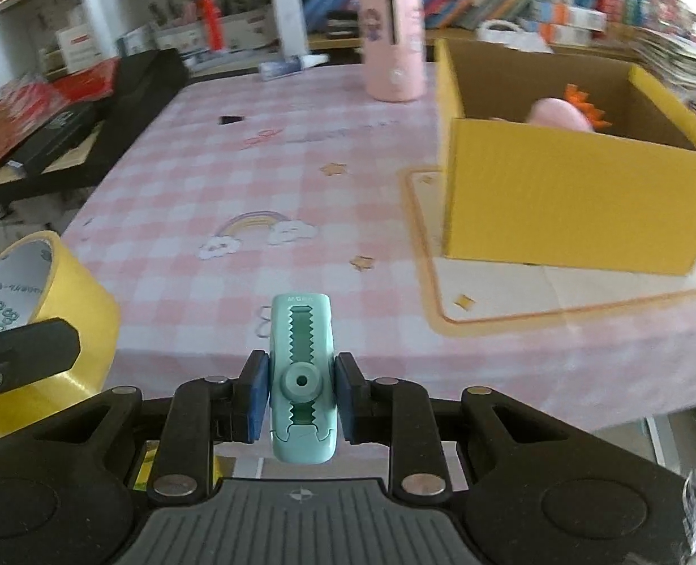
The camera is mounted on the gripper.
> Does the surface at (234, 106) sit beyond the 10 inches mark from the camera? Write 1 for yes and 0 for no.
1
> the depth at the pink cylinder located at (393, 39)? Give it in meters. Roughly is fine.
0.47 meters
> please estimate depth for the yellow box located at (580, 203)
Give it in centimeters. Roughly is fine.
26 centimeters
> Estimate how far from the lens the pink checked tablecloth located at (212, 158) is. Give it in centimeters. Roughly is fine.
47 centimeters
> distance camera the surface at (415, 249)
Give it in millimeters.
335 millimeters
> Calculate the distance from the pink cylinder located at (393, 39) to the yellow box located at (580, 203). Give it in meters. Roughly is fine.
0.34 meters
